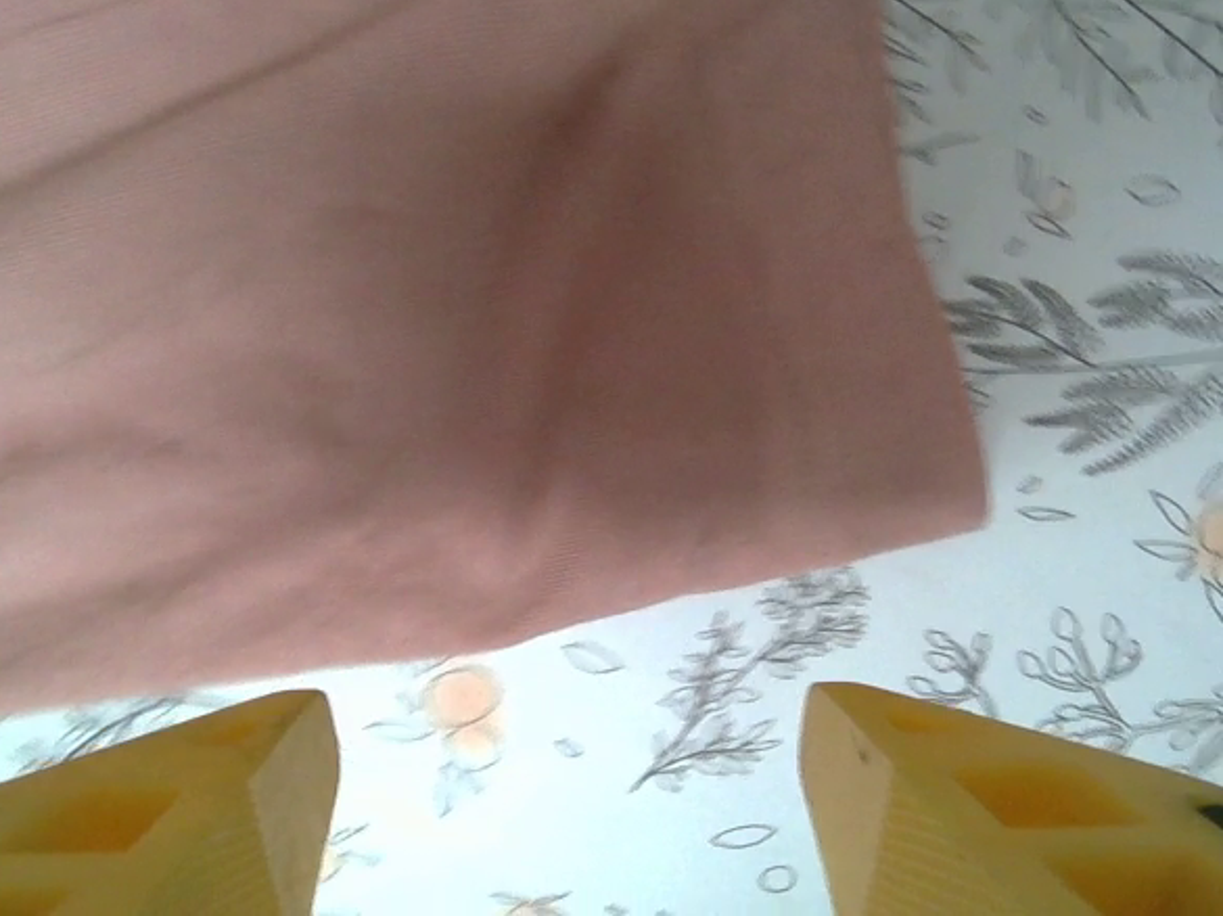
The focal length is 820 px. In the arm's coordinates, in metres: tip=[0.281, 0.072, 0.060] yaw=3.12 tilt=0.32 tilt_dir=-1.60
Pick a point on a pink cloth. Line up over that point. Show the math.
Pink cloth: pixel (383, 283)
Going straight down, the gripper lands at: (565, 586)
Gap right in the picture ≈ -0.029 m
Gap up in the picture ≈ 0.052 m
Picture right, in the arm's axes = (cos(yaw), sin(yaw)) = (cos(3.12), sin(3.12)) = (-1.000, 0.022)
Picture up, in the arm's axes = (-sin(yaw), cos(yaw)) = (-0.022, -1.000)
Move = gap right × picture right + gap up × picture up = -0.029 × (-1.000, 0.022) + 0.052 × (-0.022, -1.000) = (0.028, -0.053) m
New position = tip + move = (0.281, 0.072) + (0.028, -0.053) = (0.309, 0.019) m
Length of the move = √(0.028² + (-0.053)²) = 0.060 m
Already lined up (within 0.02 m)? 0.060 ≥ 0.02, so no
